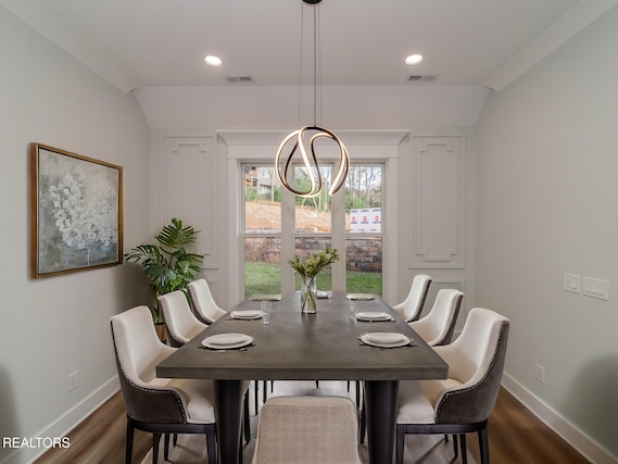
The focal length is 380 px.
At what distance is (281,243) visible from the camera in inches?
170

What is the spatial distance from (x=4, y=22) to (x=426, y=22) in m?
2.52

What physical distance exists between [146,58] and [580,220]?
11.0 ft

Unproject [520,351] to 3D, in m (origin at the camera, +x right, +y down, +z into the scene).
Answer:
(1.74, 0.98, 3.06)

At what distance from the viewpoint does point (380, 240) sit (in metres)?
4.34

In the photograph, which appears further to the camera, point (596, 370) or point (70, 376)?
point (70, 376)

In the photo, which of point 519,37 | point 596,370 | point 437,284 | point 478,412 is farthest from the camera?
point 437,284

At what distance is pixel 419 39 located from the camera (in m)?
2.72

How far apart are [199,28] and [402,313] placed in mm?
2716

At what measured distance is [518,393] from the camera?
3.05 metres

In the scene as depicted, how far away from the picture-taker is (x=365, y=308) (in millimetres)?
2848

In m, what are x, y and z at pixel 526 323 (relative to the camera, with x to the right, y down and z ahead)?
(1.74, 0.73, 2.98)

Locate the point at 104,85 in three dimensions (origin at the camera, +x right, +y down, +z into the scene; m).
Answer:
(-1.69, -1.22, 3.19)

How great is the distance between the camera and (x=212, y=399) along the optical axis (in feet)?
6.19

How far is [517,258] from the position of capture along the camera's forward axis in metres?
3.12

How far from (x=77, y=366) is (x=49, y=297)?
618 mm

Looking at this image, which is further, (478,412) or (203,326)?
(203,326)

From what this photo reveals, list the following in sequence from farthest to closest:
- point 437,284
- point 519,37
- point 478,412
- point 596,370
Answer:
point 437,284, point 519,37, point 596,370, point 478,412

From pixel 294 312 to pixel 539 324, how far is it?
6.04ft

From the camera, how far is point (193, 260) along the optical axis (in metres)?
4.00

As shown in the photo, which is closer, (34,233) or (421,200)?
(34,233)

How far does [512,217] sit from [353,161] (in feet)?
5.66

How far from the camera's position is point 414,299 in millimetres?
3173
